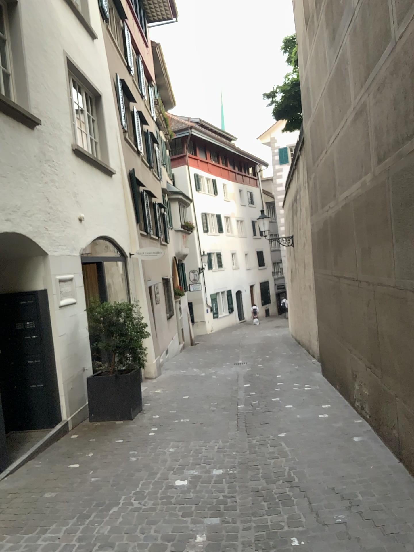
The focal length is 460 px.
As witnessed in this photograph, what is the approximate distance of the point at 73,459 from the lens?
4.68 m

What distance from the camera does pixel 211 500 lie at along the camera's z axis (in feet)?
11.5

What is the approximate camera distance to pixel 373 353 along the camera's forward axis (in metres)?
4.30

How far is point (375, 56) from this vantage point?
3605 mm

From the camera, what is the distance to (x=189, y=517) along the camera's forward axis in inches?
128

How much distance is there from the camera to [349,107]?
4.42 metres

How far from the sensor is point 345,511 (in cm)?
311

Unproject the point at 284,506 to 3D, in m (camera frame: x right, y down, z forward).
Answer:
(0.54, 1.64, 3.28)

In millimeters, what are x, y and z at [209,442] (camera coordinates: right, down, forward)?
(14, 1759, 4867)

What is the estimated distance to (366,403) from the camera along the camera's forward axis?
4668mm

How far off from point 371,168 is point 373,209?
0.33 m

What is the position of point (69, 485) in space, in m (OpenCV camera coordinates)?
(-1.19, 1.81, 3.99)

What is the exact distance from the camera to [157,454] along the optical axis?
4621 mm

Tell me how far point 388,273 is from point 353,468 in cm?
160
